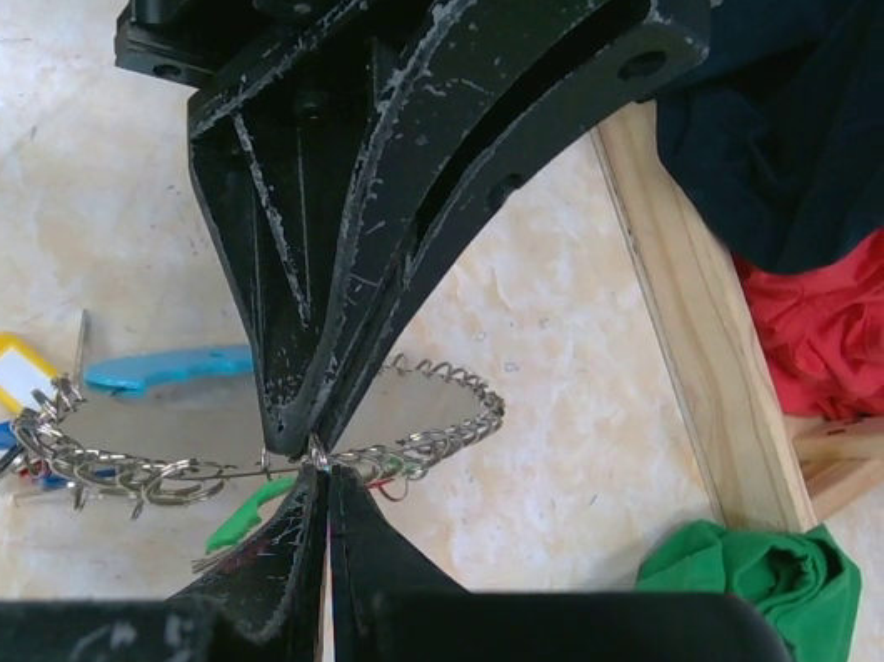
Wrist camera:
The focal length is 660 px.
**Question:** Sideways move to line up with the yellow-tagged key at column 4, row 364, please. (in mm) Format: JSON Count right as positive.
**Answer:** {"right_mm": -130}

**Question:** Robot self-check: advance 50 mm in gripper direction; still short of the yellow-tagged key at column 4, row 364? Format: JSON
**Answer:** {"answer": true}

**Question:** Should the jaws be shifted right to match up with the green cloth at column 796, row 577? Format: JSON
**Answer:** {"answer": true}

**Question:** How far in front of the tool tip does the green cloth at column 796, row 577 sit along the approach axis, ignoring sideways offset? (in mm) Format: JSON
**Answer:** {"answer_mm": 70}

